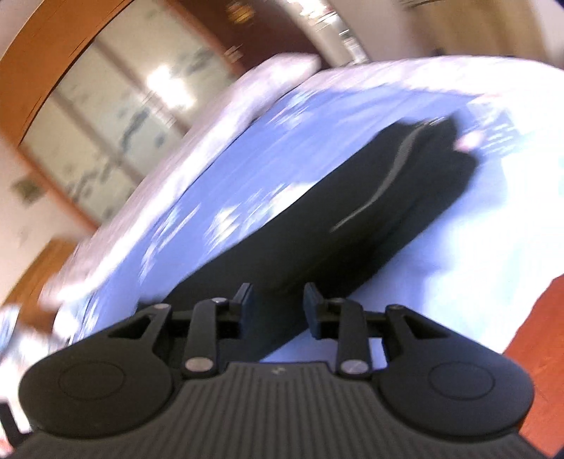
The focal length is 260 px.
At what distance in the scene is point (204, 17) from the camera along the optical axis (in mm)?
1810

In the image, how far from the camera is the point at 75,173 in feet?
6.683

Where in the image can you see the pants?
[353, 219]

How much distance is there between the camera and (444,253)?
0.165 meters

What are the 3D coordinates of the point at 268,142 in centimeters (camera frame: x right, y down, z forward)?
(-2.6, -21.9, 66.0)

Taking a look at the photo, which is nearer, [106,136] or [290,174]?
[290,174]

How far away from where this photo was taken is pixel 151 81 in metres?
1.886

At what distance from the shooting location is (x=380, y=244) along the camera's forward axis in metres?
0.208

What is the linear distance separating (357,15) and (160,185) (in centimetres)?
180.5

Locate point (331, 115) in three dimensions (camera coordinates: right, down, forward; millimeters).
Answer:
(107, -222, 489)

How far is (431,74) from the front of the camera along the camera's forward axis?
33.1 centimetres

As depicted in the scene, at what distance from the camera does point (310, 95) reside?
2.310 ft

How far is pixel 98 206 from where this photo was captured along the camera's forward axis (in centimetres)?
226.6

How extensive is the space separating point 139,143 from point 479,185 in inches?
100.80

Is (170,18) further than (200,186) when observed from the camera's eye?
Yes

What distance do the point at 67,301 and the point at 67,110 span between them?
1879 millimetres

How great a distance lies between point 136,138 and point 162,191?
1590 millimetres

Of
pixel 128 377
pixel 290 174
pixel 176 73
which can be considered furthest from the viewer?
pixel 176 73
